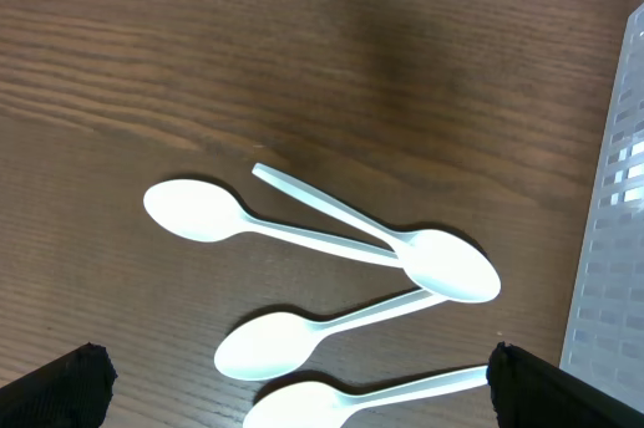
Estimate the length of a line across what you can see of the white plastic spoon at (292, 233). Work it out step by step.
True size ≈ 16.7 cm
Opposite edges: (145, 197), (397, 260)
Size in the image = √((397 - 145)² + (260 - 197)²) = 260 px
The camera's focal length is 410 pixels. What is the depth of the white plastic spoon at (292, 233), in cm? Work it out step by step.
Depth = focal length × true size / size in the image = 410 × 16.7 / 260 = 26.3 cm
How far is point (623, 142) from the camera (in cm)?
23.6
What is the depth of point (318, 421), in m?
0.246
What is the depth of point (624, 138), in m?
0.236
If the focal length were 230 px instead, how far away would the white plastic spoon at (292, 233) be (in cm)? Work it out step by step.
Depth = focal length × true size / size in the image = 230 × 16.7 / 260 = 14.8 cm
